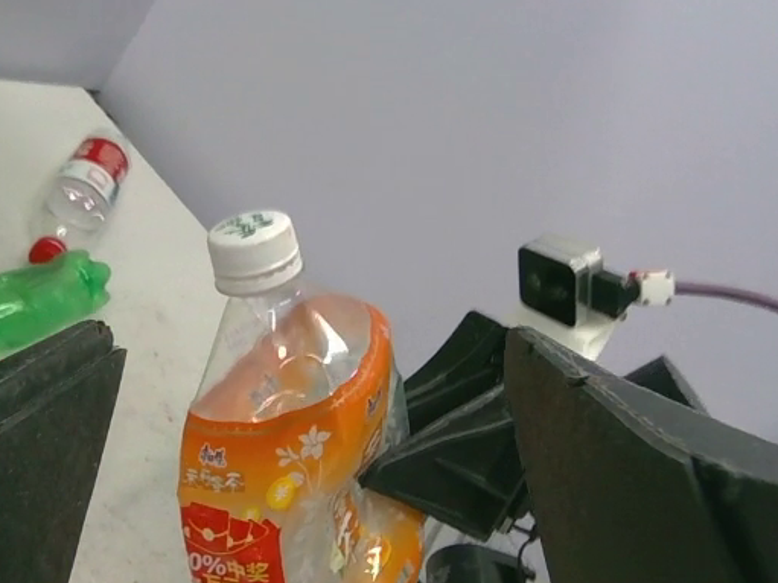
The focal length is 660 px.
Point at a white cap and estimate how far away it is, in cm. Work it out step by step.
Pixel: (255, 253)
Edge pixels: (212, 262), (297, 243)
Size in pixels = √((297 - 212)² + (262 - 243)²) = 87 px
Actual size ≈ 2.9 cm
Depth = focal length × actual size / size in pixels = 660 × 2.9 / 87 = 22.0 cm
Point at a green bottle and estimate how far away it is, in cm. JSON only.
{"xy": [40, 297], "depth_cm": 53.4}
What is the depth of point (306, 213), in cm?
86.4
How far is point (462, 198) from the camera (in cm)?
78.1
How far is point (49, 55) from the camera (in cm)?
84.6
